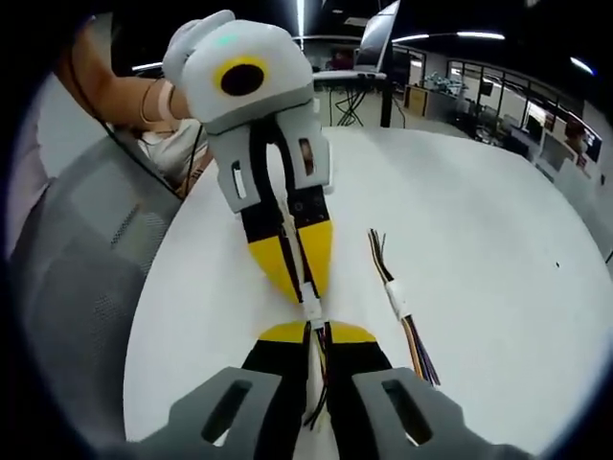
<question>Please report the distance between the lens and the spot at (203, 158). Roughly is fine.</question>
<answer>61 cm</answer>
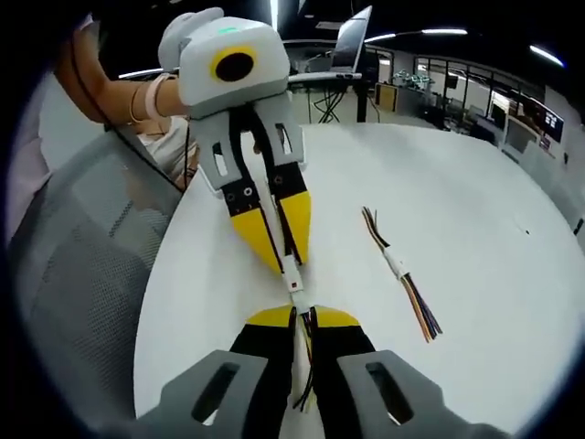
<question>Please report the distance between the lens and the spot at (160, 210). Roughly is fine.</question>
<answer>23 cm</answer>
